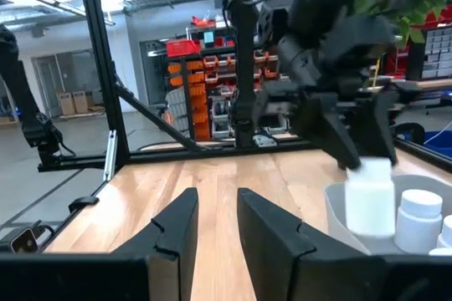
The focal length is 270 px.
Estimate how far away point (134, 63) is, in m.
4.99
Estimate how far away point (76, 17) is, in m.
4.75
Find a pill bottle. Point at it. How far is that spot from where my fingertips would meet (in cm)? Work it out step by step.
Where the fingertips would meet: pixel (215, 197), depth: about 10.9 cm
Pill bottle: pixel (369, 186), depth: about 25.8 cm
Ahead = object depth - fingertip depth = 25.8 - 10.9 = 14.9 cm
Right of the fingertips: about 16.3 cm
Down from the fingertips: about 1.5 cm
Total distance = sqrt(ahead^2 + right^2 + down^2) = sqrt(14.9^2 + 16.3^2 + 1.5^2) = 22.1 cm
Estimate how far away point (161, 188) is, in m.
0.61
